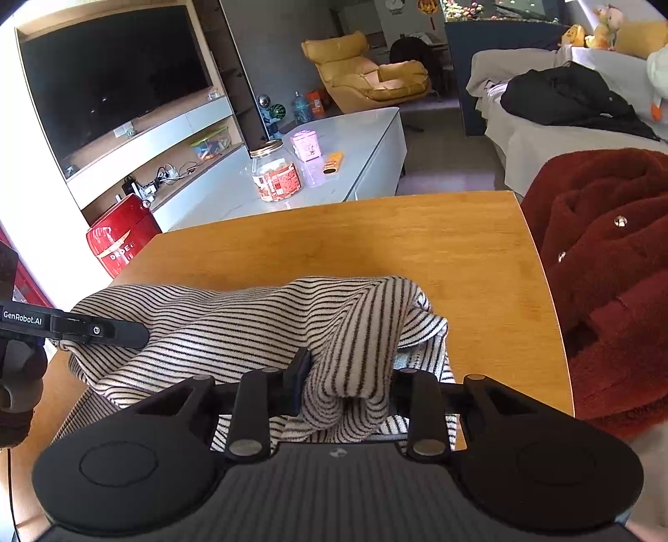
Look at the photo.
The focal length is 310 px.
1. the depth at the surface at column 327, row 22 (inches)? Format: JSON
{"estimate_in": 164.2}
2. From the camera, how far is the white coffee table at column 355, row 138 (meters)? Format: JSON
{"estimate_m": 1.057}
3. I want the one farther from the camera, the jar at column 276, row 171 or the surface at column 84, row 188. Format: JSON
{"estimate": "surface at column 84, row 188"}
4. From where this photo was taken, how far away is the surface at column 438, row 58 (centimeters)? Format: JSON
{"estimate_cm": 290.9}
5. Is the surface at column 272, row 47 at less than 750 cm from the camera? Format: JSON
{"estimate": true}
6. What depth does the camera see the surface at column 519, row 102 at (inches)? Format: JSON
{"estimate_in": 32.7}
